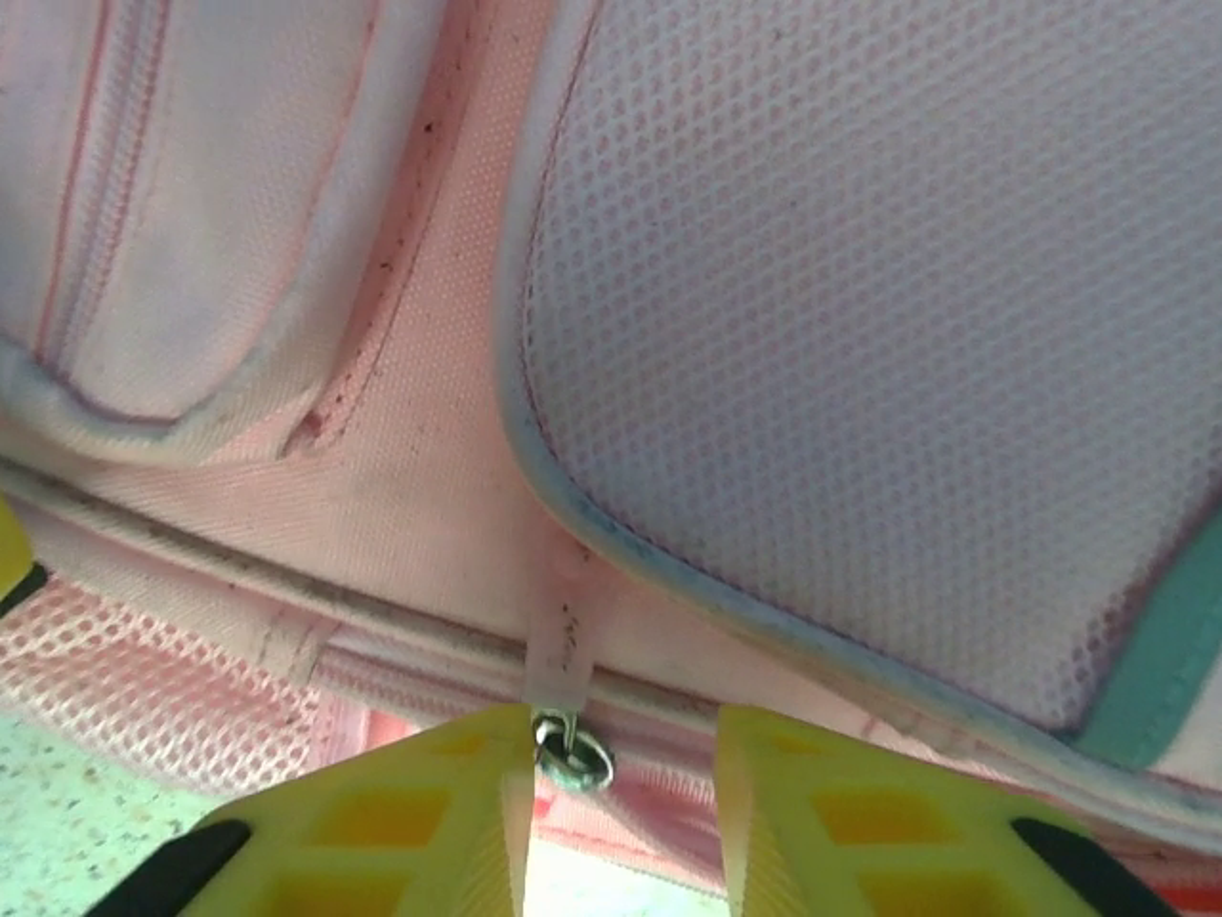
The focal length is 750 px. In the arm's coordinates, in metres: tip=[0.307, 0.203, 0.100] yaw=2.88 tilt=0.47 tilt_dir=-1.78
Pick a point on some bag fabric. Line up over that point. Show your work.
Bag fabric: at (638, 363)
Going straight down, the gripper lands at: (626, 722)
Gap right in the image: about 0.002 m
Gap up in the image: about 0.046 m
Image right, in the arm's axes = (cos(yaw), sin(yaw)) = (cos(2.88), sin(2.88)) = (-0.966, 0.259)
Image up, in the arm's axes = (-sin(yaw), cos(yaw)) = (-0.259, -0.966)
Move = gap right * image right + gap up * image up = 0.002 * (-0.966, 0.259) + 0.046 * (-0.259, -0.966) = (-0.014, -0.044) m
Target = tip + move = (0.307, 0.203) + (-0.014, -0.044) = (0.293, 0.159) m
Length of the move = sqrt((-0.014)^2 + (-0.044)^2) = 0.046 m
Lined up before moving (within 0.02 m)? 0.046 >= 0.02, so no
